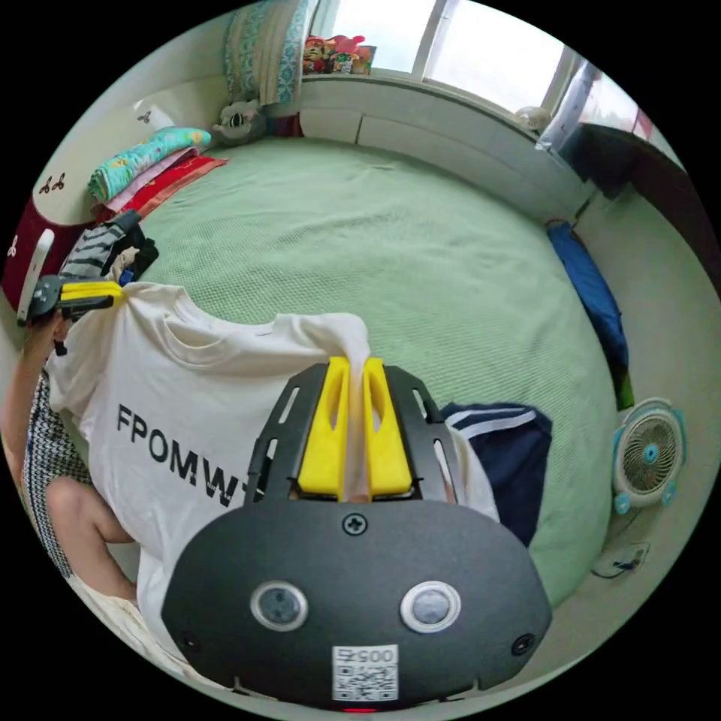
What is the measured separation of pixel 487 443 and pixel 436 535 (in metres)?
0.206

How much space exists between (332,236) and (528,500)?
0.571m

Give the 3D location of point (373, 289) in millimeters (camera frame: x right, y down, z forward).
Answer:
(17, -124, 332)

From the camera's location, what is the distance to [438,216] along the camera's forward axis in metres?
0.501

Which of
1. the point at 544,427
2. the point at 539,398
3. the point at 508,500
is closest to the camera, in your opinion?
the point at 508,500

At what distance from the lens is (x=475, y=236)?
1.616 feet

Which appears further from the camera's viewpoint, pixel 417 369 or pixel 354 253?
pixel 354 253

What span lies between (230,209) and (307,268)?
358 mm

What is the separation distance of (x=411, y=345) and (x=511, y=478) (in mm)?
228

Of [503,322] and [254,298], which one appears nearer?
[254,298]

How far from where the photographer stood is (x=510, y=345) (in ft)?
1.103

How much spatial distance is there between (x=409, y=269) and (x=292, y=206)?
34.5 cm

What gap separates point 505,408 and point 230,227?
0.627 m

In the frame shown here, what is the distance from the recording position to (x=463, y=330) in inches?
12.93

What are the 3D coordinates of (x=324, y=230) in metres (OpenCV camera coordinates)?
(-0.082, -0.284, 0.388)

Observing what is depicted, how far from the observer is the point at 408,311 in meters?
0.324

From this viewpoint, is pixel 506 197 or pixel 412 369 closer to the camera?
pixel 412 369

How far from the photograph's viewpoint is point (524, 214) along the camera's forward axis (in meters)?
0.744

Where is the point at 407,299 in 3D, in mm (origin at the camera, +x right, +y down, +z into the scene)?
(73, -109, 336)

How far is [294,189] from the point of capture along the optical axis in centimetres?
46.5

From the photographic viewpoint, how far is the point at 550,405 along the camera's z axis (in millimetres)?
302

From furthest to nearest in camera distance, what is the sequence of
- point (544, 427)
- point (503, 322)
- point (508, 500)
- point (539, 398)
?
1. point (503, 322)
2. point (539, 398)
3. point (544, 427)
4. point (508, 500)

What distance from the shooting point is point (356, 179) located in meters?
0.545
